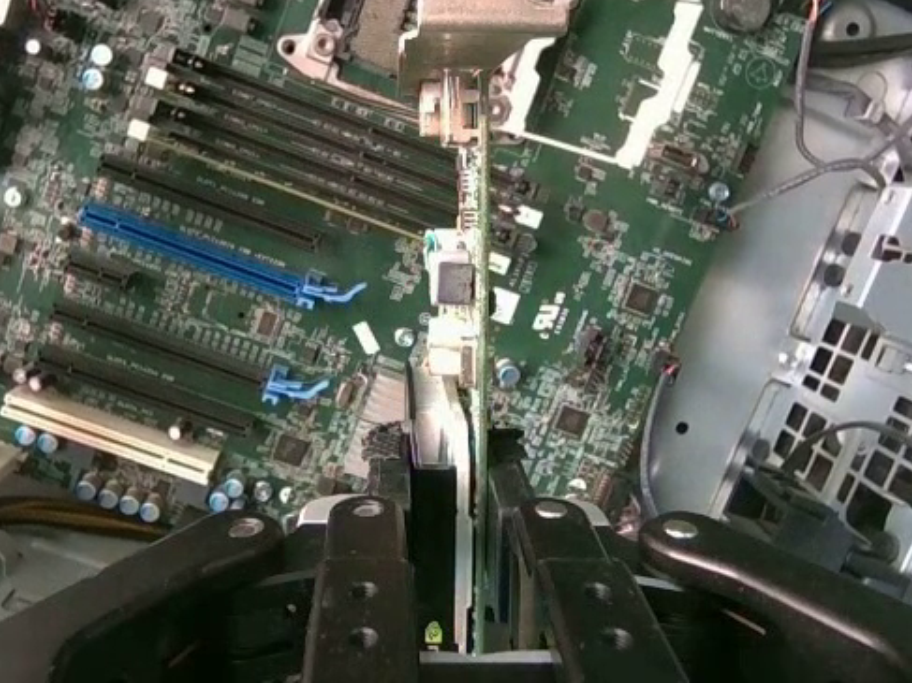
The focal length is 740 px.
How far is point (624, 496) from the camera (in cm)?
31.5
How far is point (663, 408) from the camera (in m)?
0.329
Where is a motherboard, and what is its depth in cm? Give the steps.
Position in the image: (190, 322)
Edge pixels: (27, 49), (695, 289)
Span in the image = √((695 − 27)² + (289 − 49)²) = 710 px
True span ≈ 28.1 cm
Depth = focal length × true span / span in the image = 740 × 28.1 / 710 = 29.3 cm
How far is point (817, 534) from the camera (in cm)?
24.1
